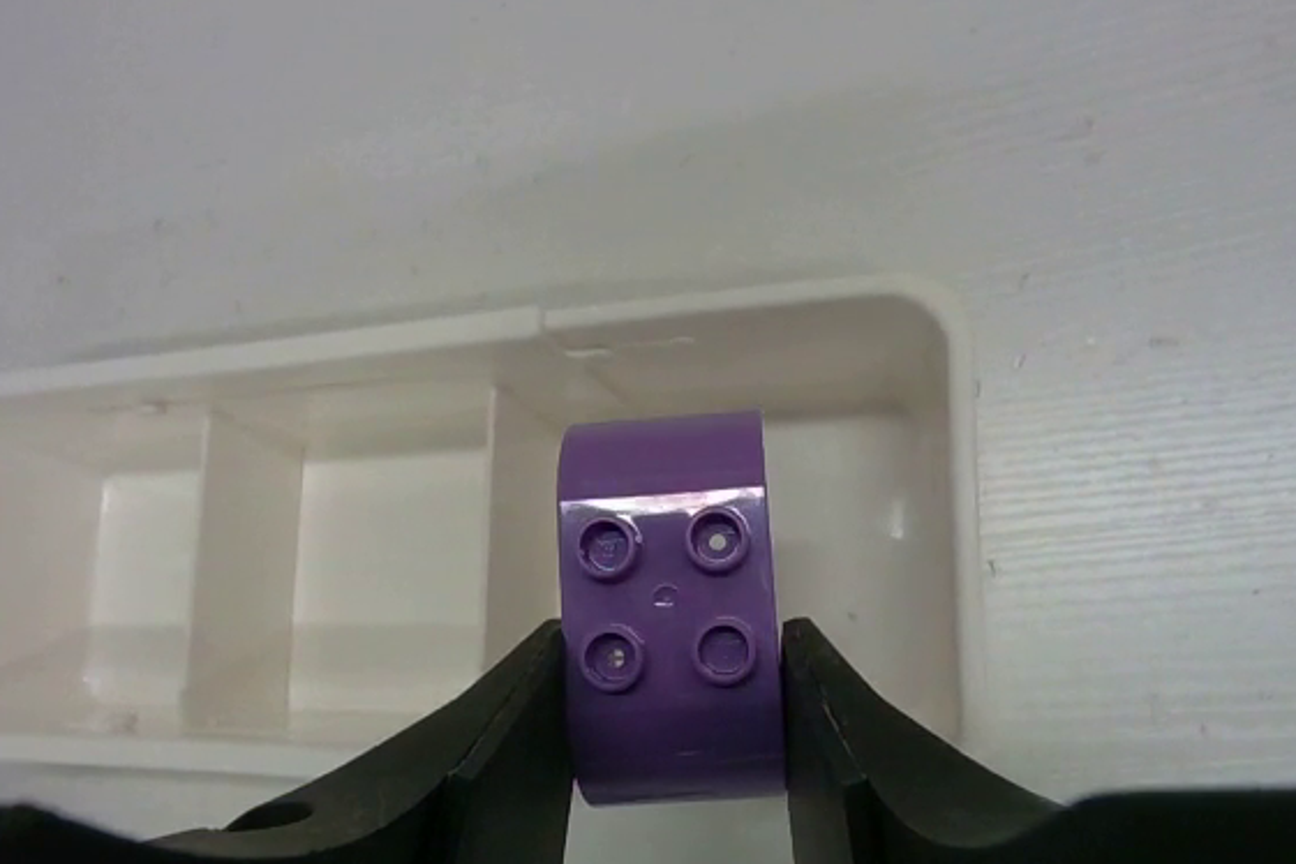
| gripper opening for the purple brick at column 666, row 516 | 3.0 cm |
| depth of the purple brick at column 666, row 516 | 13.2 cm |
| length estimate for the purple brick at column 666, row 516 | 5.7 cm |
| true distance the purple brick at column 666, row 516 to the white tray at column 259, row 550 | 17.4 cm |
